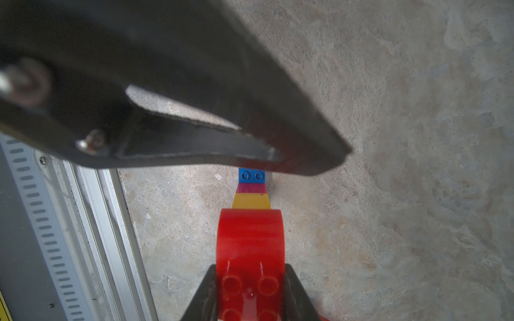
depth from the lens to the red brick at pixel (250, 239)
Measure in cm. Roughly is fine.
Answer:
8 centimetres.
